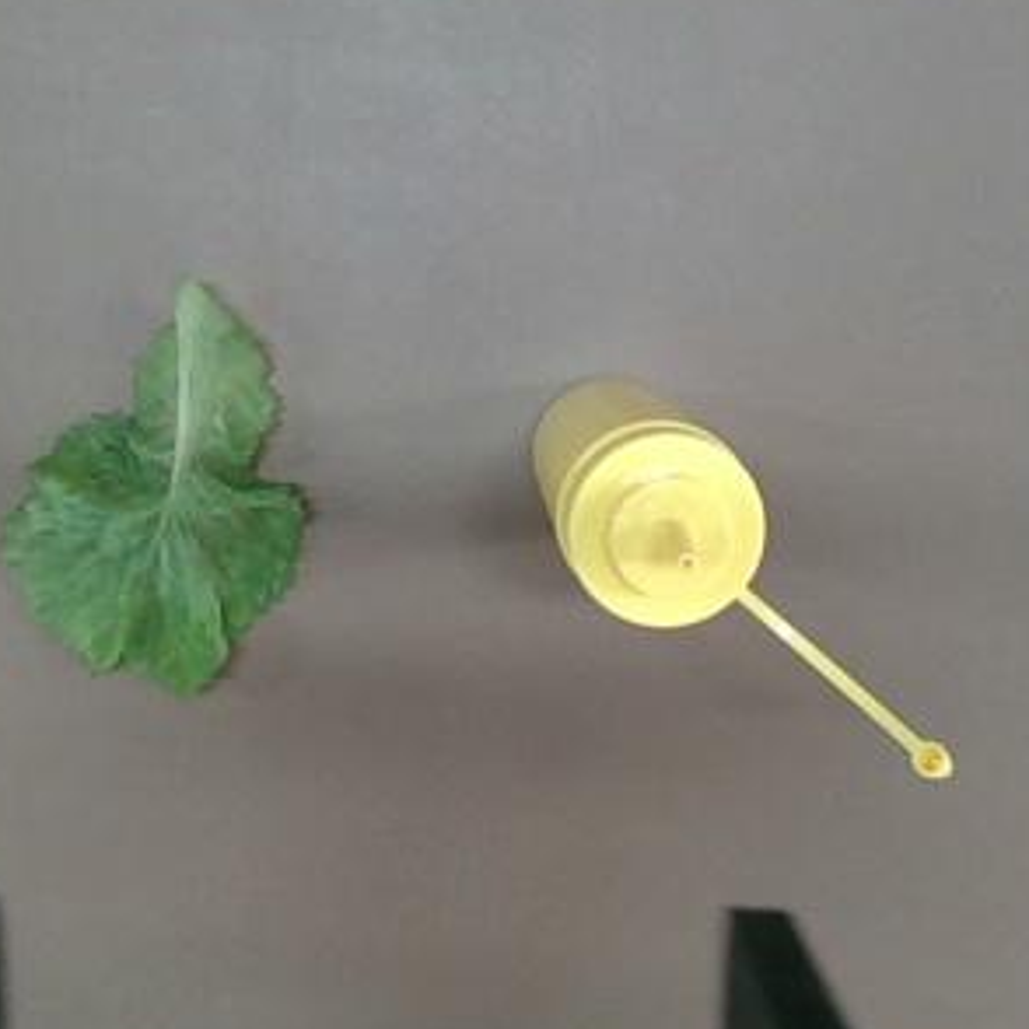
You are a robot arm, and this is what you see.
Q1. Using column numbers that increase to the right, is the column of the green lettuce leaf the bigger number compared with the yellow squeeze bottle at (652,505)?
A1. No.

Q2. After the wrist spins the camera 180 degrees about its viewing axis, where does the green lettuce leaf appear, right or left?
A2. Right.

